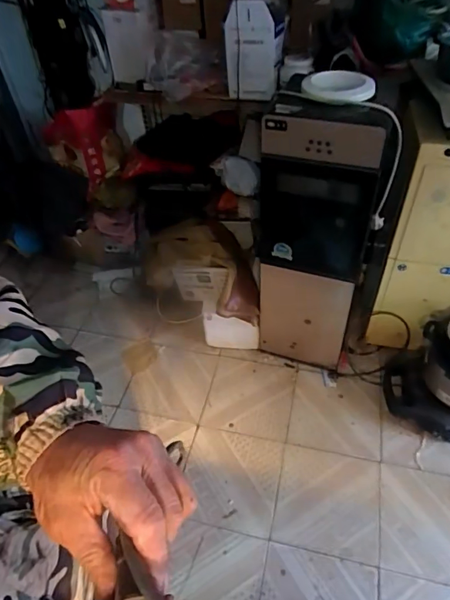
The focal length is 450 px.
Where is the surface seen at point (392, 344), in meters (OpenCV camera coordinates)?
(0.586, 0.157, 1.555)

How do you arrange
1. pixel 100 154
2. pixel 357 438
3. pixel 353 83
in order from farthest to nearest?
pixel 100 154
pixel 357 438
pixel 353 83

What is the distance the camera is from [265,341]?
157.1 centimetres

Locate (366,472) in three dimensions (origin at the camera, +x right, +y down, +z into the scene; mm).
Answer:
(427, 519, 1339)

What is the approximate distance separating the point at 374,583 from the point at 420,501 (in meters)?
0.26

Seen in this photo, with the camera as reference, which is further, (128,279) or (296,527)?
(128,279)

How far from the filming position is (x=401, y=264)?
4.322 feet

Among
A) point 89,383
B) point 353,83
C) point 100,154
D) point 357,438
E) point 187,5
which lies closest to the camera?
point 89,383

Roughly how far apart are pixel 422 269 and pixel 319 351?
16.61 inches

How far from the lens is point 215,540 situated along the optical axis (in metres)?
1.26

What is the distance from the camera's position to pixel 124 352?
175.1 cm

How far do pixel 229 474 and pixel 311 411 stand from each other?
1.094 ft

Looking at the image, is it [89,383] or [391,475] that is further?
[391,475]

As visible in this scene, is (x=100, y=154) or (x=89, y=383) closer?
(x=89, y=383)

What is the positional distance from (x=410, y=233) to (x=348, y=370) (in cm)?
54.6

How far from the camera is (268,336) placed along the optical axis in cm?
154.2

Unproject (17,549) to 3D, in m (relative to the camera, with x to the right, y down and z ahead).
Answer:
(-0.174, 0.210, 0.375)

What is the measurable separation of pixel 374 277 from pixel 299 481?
79.4 centimetres

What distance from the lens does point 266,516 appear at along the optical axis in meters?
1.29

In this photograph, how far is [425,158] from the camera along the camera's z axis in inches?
41.94

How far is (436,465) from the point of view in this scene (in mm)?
1350

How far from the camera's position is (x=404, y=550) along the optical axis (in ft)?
3.91

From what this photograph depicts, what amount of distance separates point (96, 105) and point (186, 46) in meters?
0.48
